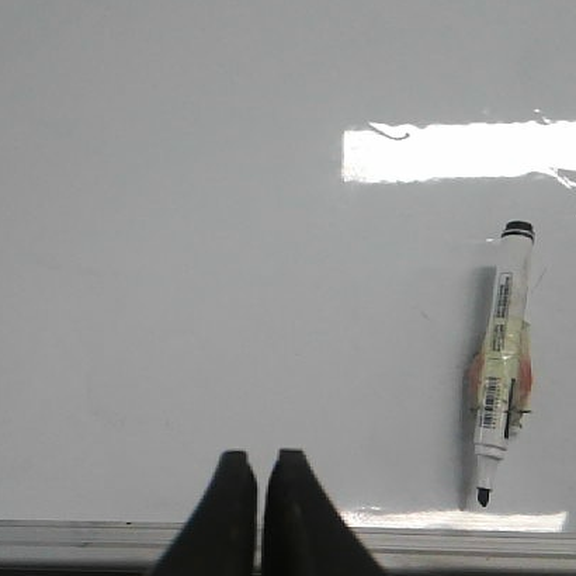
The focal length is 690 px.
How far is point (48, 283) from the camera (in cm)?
36.3
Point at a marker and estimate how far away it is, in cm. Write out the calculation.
Position in the image: (503, 384)
Opposite edges: (501, 459), (506, 225)
Apparent size = √((506 - 501)² + (459 - 225)²) = 234 px
Actual size ≈ 11.7 cm
Depth = focal length · actual size / apparent size = 690 · 11.7 / 234 = 34.5 cm
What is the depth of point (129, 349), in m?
0.350
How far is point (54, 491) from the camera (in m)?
0.328
